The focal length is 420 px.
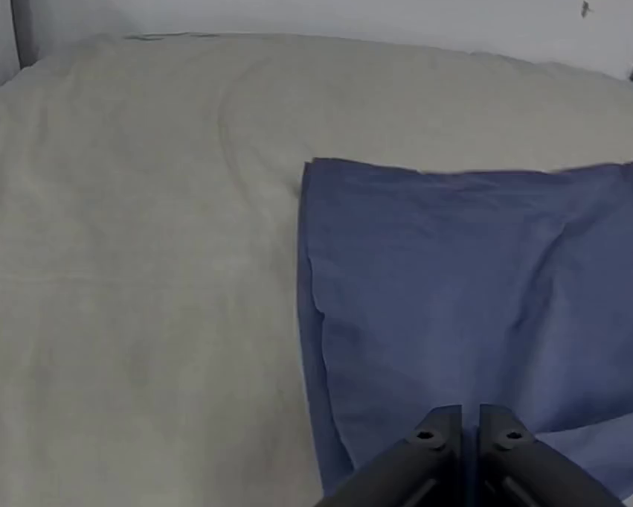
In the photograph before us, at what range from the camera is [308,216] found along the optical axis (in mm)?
422

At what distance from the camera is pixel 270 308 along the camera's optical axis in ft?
1.171

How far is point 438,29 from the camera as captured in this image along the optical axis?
0.996 m

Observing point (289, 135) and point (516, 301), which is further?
point (289, 135)

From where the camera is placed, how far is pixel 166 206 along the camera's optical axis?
45.1 centimetres

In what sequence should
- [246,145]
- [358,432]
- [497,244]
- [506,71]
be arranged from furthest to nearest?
1. [506,71]
2. [246,145]
3. [497,244]
4. [358,432]

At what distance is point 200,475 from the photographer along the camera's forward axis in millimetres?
261

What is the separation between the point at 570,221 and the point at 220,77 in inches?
24.51

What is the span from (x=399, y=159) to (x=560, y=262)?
0.795 ft

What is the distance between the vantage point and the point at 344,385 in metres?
0.288

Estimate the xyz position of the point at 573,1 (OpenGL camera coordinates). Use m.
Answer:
(0.675, 0.727, -0.891)

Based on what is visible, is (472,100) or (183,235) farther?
(472,100)

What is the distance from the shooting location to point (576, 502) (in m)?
0.057

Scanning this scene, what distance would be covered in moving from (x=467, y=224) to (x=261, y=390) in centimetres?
25.4

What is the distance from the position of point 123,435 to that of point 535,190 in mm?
476

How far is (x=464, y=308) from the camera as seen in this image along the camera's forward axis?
13.02 inches

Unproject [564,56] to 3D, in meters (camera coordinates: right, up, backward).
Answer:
(0.705, 0.598, -1.010)

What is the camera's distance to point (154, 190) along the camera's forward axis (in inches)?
18.66

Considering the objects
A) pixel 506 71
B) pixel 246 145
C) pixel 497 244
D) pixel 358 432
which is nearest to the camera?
pixel 358 432

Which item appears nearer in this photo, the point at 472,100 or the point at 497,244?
the point at 497,244

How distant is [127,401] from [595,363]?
36.5 cm

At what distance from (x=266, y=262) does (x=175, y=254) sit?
9.1cm

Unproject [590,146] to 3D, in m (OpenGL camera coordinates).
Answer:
(0.437, 0.177, -0.569)
